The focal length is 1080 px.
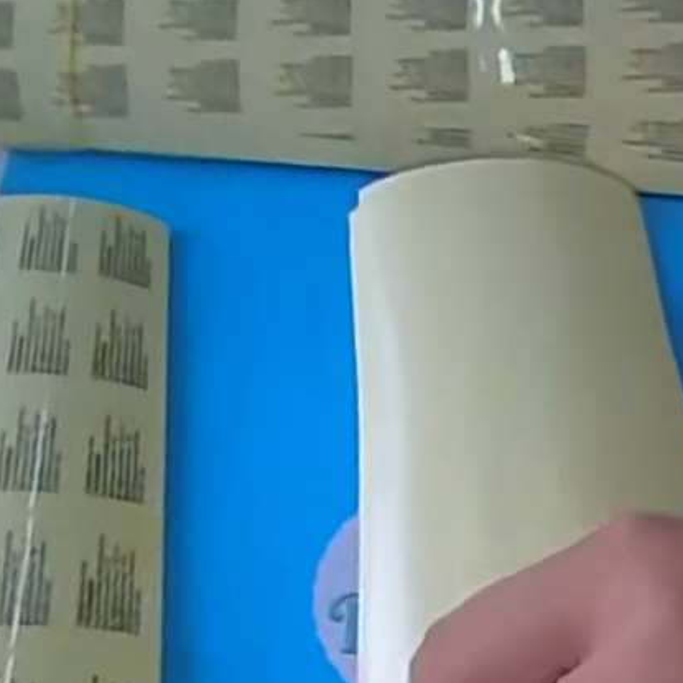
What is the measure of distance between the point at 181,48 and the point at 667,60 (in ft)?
0.520

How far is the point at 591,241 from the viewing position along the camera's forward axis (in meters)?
0.342

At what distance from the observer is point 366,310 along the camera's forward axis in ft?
1.098

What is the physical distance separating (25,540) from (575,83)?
21.8cm

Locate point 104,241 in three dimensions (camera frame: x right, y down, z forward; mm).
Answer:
(-75, -31, 348)

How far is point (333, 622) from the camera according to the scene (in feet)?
0.933

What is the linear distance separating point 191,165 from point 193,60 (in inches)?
1.39

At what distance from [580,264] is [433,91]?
2.98 inches

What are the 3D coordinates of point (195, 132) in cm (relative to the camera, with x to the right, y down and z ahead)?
(-5.0, -7.1, 37.5)

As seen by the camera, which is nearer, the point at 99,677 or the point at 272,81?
the point at 99,677

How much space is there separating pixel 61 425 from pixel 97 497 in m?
0.024

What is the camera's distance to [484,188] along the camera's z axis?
34.6 cm

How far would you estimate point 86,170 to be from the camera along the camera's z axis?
384 millimetres

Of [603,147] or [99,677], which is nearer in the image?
[99,677]

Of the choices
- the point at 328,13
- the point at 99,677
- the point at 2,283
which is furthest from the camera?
the point at 328,13

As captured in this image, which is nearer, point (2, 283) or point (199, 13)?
point (2, 283)

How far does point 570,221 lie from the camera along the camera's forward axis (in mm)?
345

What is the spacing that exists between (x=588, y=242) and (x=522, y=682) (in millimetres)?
178

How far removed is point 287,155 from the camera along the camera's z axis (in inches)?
14.73

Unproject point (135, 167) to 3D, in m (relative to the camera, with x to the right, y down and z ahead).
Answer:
(-0.071, -0.060, 0.382)

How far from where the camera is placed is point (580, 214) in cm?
34.6

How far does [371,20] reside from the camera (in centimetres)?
36.2

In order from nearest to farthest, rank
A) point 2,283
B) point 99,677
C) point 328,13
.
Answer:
point 99,677, point 2,283, point 328,13
